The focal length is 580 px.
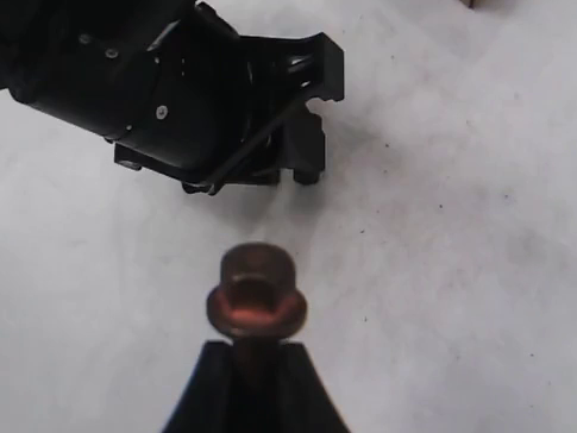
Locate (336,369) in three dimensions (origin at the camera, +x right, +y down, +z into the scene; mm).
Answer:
(25, 80, 317)

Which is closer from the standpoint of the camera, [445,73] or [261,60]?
[261,60]

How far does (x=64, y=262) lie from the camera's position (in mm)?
366

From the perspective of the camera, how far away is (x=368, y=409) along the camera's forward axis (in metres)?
0.31

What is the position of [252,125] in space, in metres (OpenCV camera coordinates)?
(-0.015, -0.039, 0.253)

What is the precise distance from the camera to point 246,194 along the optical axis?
13.60 inches

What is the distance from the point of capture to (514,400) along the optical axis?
0.30 meters

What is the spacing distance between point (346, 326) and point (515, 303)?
0.08m

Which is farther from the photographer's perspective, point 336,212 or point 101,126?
point 336,212

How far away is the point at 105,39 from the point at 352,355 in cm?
20.5

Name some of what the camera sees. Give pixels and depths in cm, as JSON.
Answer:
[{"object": "copper bolt", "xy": [255, 300], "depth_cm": 10.1}]

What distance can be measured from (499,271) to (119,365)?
21.8 cm

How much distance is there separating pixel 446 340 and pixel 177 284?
0.494ft

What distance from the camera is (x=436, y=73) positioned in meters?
0.33

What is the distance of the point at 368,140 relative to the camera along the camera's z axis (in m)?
0.34

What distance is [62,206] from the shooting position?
37.1 cm

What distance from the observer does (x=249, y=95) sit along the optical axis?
9.85 inches

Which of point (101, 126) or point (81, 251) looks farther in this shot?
point (81, 251)
